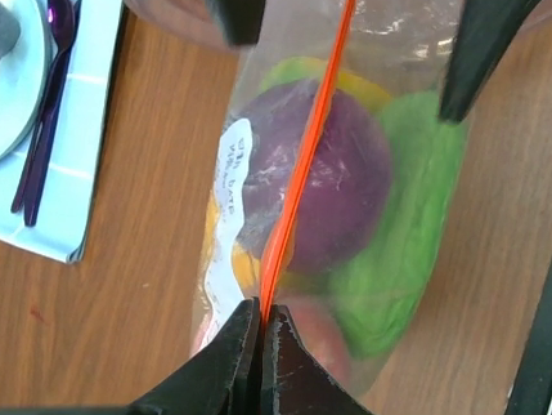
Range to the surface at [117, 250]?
44.6 centimetres
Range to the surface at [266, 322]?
12.6 centimetres
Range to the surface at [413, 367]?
35.3 centimetres
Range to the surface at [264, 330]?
12.2 centimetres
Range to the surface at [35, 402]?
47.0 centimetres
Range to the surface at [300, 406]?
7.6 centimetres
